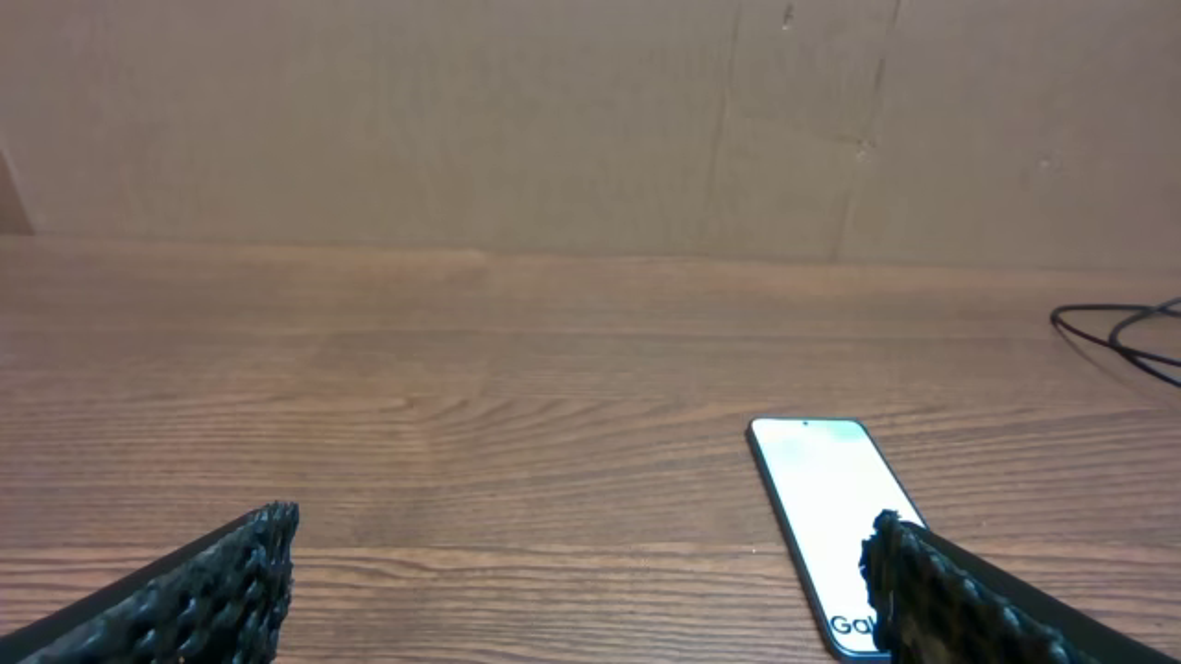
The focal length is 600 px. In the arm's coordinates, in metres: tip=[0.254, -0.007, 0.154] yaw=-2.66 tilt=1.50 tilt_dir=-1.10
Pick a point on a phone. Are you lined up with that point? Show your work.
Phone: at (831, 480)
Spot straight below the gripper: below the image
Error right in the image ≈ 0.149 m
Error up in the image ≈ 0.185 m
Image right, in the arm's axes = (cos(yaw), sin(yaw)) = (cos(-2.66), sin(-2.66)) = (-0.886, -0.463)
Image up, in the arm's axes = (-sin(yaw), cos(yaw)) = (0.463, -0.886)
Move = error right * image right + error up * image up = 0.149 * (-0.886, -0.463) + 0.185 * (0.463, -0.886) = (-0.046, -0.233) m
Goal = tip + move = (0.254, -0.007) + (-0.046, -0.233) = (0.208, -0.240) m
Length of the move = sqrt((-0.046)^2 + (-0.233)^2) = 0.237 m
Lined up (within 0.02 m)? 0.237 >= 0.02, so no
